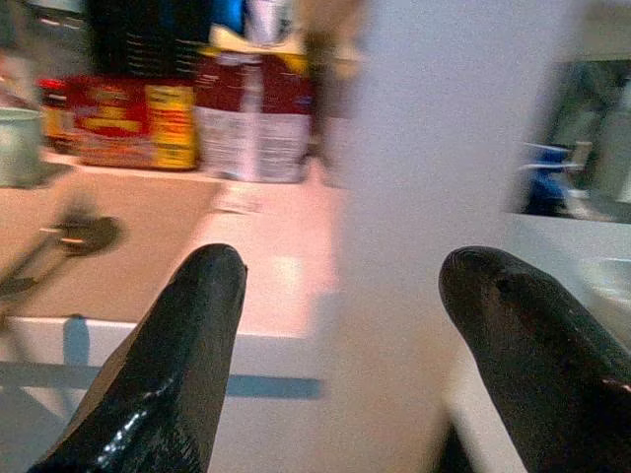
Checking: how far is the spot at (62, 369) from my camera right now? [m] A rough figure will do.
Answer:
Roughly 0.25 m from the viewpoint.
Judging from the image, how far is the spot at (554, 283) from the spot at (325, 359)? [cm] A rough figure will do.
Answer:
It comes to 19 cm.
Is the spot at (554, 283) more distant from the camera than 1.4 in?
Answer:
Yes.
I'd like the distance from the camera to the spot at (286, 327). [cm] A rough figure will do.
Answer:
25 cm.
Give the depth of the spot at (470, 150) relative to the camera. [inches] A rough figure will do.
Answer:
Close to 8 in.
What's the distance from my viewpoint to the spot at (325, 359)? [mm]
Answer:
Around 247 mm.
